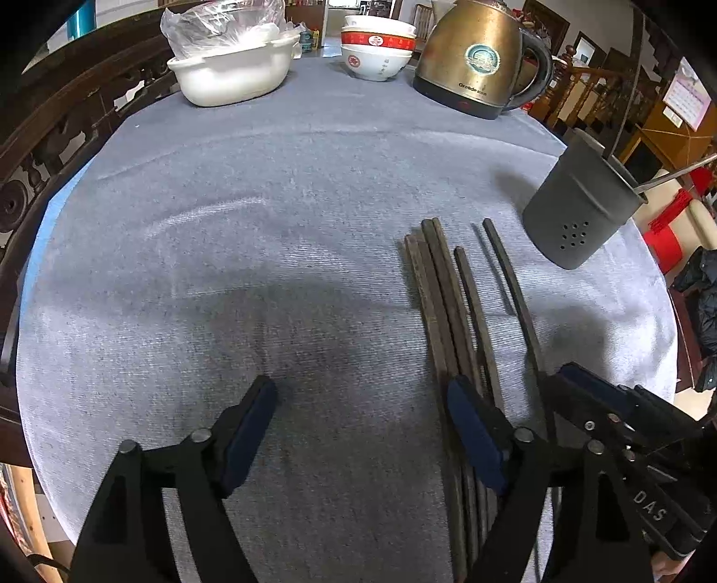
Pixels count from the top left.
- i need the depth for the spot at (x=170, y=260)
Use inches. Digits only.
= 5.7
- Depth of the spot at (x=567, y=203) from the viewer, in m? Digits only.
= 0.151
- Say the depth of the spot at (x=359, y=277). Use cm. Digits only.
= 15.5
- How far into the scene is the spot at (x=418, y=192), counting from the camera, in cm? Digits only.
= 19.9
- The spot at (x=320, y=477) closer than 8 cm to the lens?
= No.
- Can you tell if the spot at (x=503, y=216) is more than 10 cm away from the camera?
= Yes.
